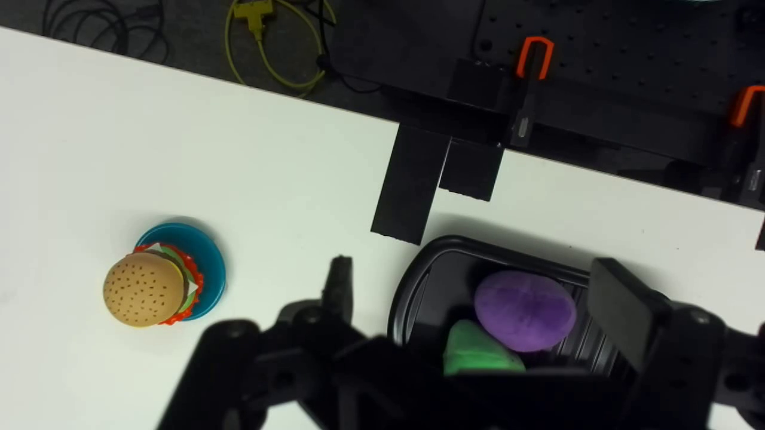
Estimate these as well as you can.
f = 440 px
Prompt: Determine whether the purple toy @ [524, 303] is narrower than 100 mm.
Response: yes

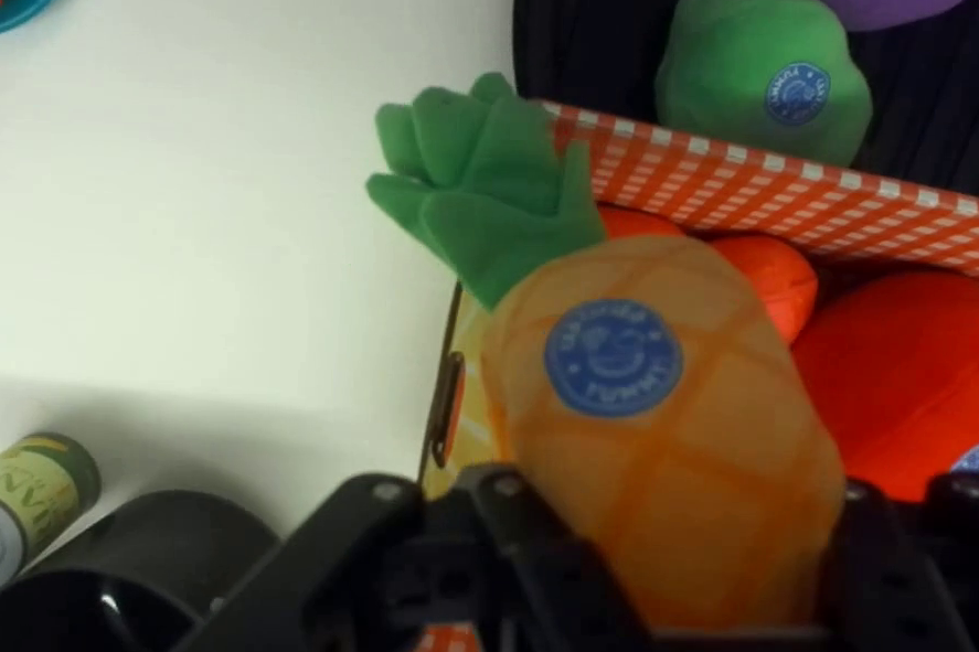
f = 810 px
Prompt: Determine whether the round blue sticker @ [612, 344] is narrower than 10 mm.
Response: no

